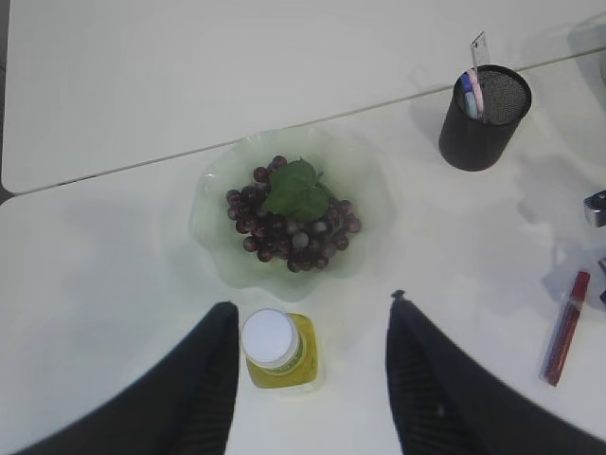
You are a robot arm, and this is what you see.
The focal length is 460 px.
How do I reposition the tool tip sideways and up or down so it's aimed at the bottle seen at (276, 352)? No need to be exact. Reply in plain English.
2 centimetres to the left and 14 centimetres down, then it's aligned.
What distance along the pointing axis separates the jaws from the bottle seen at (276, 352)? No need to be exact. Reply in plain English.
That'd be 17 centimetres.
